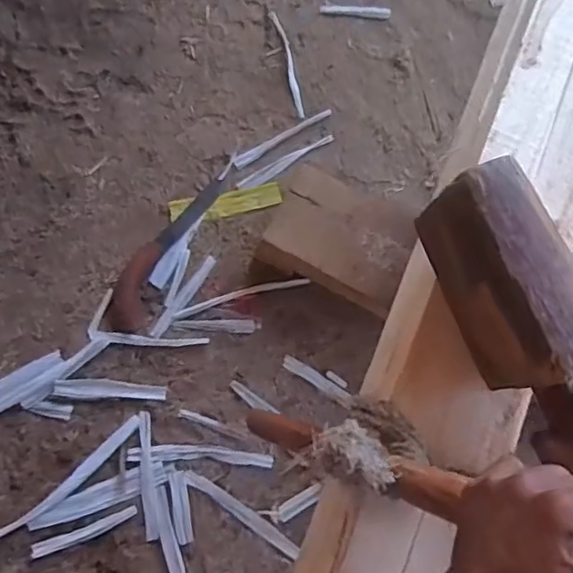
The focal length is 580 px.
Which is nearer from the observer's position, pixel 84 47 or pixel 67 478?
pixel 67 478

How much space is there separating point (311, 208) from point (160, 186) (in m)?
0.238

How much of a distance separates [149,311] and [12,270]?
194 mm

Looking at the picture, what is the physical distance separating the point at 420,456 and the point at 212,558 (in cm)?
36.0

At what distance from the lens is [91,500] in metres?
0.723

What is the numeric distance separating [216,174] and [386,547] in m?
0.533

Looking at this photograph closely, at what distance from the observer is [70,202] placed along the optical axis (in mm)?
803

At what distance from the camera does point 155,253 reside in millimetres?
797

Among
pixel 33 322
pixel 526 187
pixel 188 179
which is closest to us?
pixel 526 187

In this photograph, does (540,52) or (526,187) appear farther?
(540,52)

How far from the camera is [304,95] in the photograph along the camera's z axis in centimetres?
89.5

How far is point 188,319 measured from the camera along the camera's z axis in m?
0.803

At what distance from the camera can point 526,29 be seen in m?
0.688

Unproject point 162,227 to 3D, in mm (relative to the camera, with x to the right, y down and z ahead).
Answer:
(-178, -85, 816)

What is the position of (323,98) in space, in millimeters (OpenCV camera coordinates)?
(59, -296, 899)

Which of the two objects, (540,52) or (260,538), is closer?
(540,52)

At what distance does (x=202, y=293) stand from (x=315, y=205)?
20.2cm

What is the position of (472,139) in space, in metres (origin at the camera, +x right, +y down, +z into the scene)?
(0.216, -0.173, 0.687)

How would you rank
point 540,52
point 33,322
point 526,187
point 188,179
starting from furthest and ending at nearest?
point 188,179 → point 33,322 → point 540,52 → point 526,187

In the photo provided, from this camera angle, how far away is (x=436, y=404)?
1.905ft

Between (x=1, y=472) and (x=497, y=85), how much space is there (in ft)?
2.488

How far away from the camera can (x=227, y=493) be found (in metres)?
0.780

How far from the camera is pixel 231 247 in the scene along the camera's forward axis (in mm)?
833
